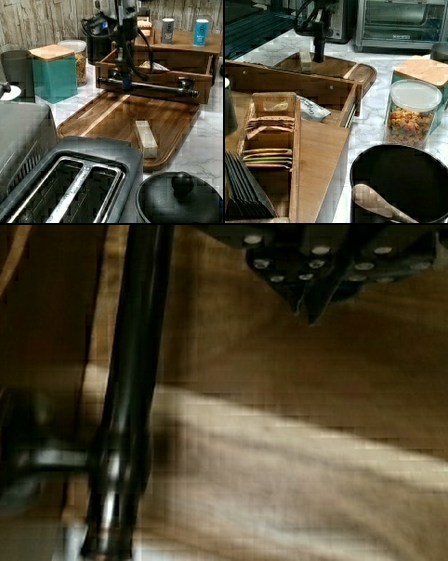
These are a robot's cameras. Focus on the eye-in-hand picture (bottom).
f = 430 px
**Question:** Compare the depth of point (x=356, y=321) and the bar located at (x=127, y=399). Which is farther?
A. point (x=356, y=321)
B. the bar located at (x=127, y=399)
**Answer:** A

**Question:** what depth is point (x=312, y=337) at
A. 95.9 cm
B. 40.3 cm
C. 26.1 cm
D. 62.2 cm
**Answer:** C

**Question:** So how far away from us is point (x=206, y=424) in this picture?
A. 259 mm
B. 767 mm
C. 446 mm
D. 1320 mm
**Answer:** A

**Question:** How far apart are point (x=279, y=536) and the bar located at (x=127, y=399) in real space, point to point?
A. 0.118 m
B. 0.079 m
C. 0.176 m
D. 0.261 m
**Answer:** A

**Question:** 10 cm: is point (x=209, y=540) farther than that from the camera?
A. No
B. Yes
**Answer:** B

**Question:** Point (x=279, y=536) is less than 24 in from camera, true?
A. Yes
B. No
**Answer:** A

